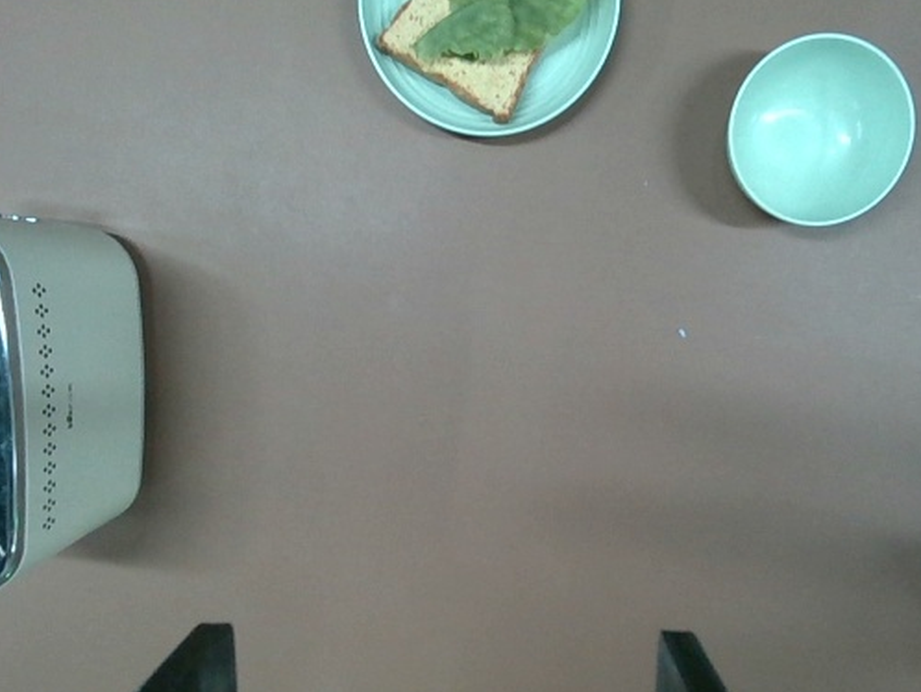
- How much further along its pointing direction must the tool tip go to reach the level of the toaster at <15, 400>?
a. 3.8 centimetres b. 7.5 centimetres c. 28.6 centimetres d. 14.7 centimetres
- c
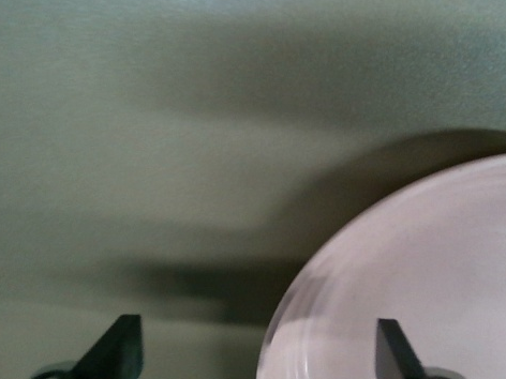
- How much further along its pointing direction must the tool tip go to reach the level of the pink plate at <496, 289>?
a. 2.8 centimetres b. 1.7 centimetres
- b
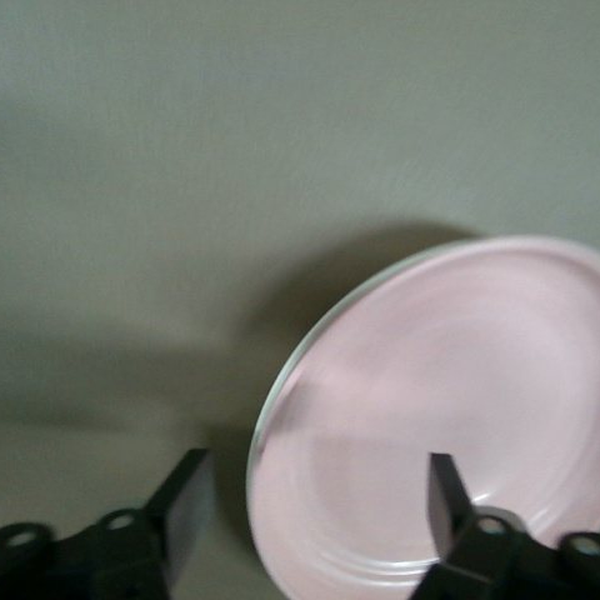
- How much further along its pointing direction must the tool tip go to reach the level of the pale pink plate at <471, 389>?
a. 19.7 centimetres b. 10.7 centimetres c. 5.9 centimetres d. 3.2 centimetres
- c
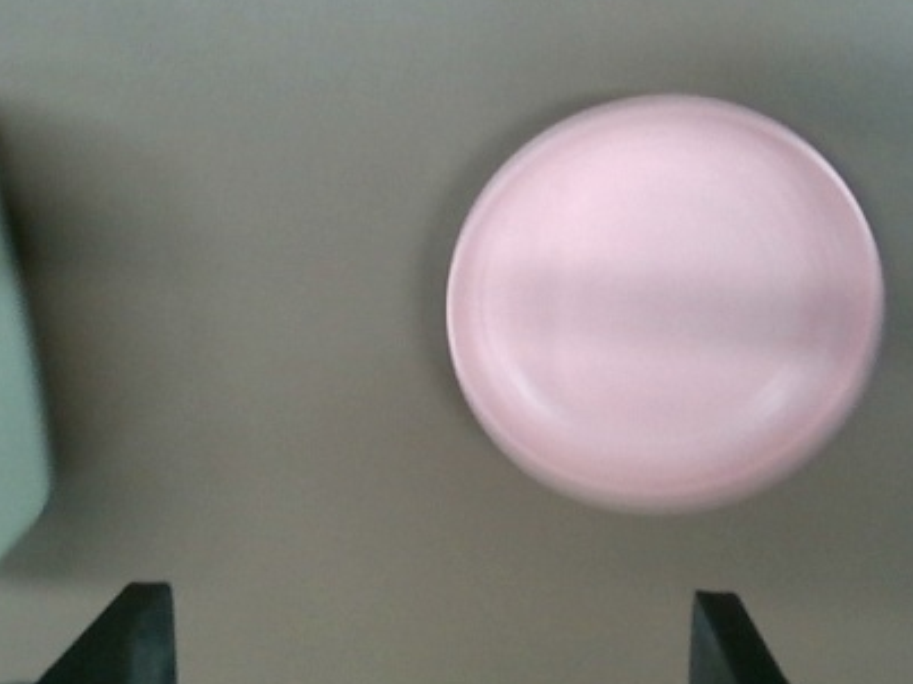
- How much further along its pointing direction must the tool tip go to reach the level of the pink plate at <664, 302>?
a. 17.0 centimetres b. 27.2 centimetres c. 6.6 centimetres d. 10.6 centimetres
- b
